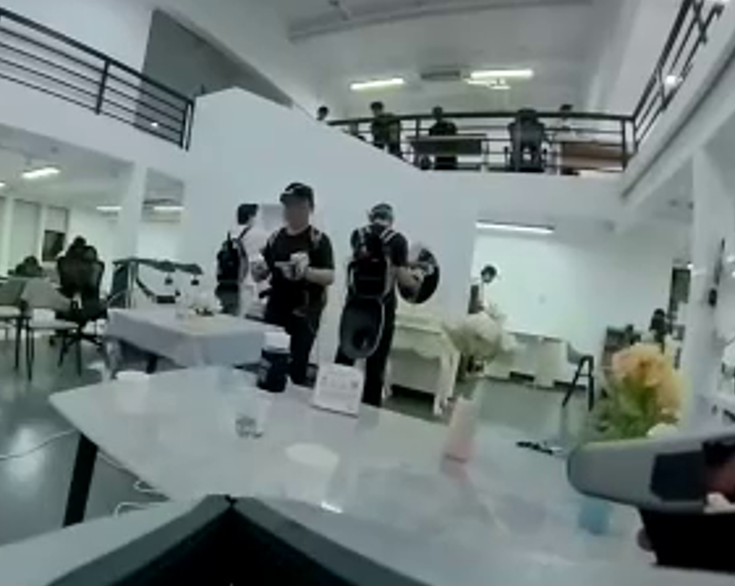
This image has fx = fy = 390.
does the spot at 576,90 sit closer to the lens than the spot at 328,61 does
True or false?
true

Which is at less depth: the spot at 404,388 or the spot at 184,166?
the spot at 404,388

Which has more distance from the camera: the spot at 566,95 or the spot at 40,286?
the spot at 566,95

